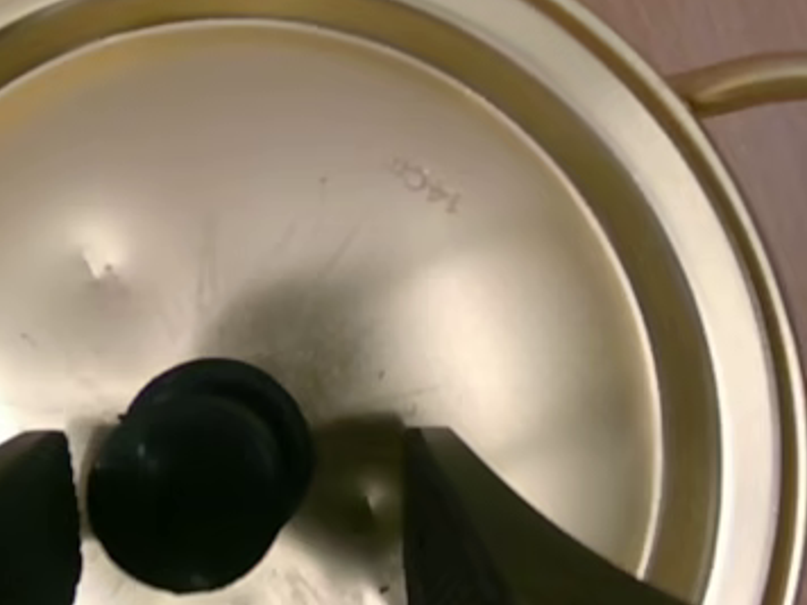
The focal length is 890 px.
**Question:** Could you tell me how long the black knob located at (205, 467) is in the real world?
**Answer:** 32mm

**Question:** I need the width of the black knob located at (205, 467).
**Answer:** 23mm

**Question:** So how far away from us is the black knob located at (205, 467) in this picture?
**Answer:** 103mm

